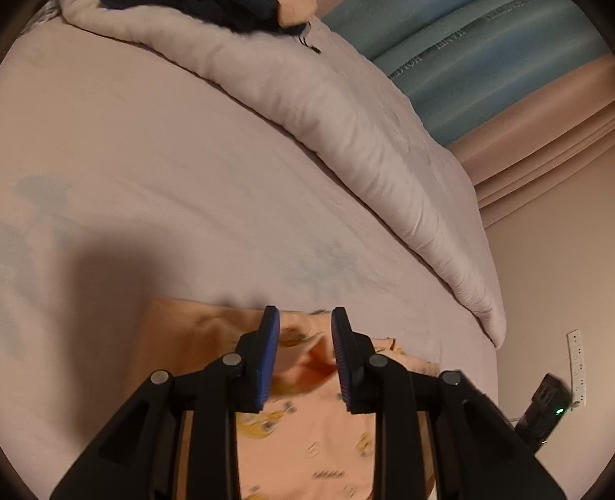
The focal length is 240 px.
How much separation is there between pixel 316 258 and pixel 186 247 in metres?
0.125

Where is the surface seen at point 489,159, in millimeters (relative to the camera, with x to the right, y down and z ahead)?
(923, -462, 909)

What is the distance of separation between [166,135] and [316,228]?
6.97 inches

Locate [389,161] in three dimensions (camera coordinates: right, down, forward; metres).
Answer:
(0.117, -0.126, 0.319)

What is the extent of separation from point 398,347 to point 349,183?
22.8cm

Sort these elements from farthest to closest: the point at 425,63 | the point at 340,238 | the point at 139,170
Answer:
the point at 425,63 > the point at 340,238 > the point at 139,170

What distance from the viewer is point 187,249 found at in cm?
15.8

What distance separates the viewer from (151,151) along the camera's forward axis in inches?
6.24

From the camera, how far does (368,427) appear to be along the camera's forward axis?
0.193 metres

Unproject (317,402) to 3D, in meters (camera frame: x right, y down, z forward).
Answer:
(0.008, 0.123, 0.168)

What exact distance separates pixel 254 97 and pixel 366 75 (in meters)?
0.462

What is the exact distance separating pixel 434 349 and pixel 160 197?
0.423 meters

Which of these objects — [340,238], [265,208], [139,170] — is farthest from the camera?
[340,238]

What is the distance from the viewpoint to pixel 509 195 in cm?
109.5

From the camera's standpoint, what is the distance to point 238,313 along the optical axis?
6.39 inches

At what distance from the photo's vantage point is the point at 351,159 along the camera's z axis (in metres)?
0.294

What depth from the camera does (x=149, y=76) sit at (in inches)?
6.75

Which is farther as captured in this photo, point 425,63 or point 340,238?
point 425,63

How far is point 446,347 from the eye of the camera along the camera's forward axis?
374 mm

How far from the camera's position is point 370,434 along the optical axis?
190mm

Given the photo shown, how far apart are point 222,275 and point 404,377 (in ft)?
0.463

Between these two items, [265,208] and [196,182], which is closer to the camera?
[196,182]
